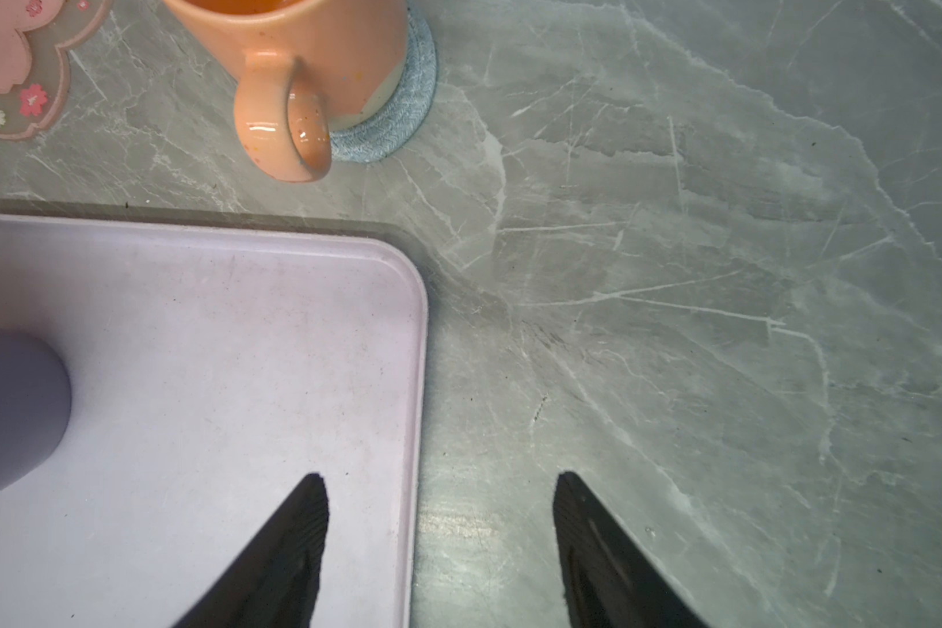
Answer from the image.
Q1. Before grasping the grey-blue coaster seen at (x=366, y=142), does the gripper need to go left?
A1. yes

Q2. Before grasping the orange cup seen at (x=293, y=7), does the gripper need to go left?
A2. yes

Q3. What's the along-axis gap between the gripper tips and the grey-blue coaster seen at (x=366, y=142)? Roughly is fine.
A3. About 16 centimeters.

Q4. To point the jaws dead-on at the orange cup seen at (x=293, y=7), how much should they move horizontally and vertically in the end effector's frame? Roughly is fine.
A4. Left by 4 centimeters; up by 10 centimeters.

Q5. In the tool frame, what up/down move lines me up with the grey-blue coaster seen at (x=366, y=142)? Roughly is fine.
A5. Up by 5 centimeters.

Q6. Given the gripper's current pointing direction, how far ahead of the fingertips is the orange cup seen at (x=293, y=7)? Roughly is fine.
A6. Approximately 8 centimeters.

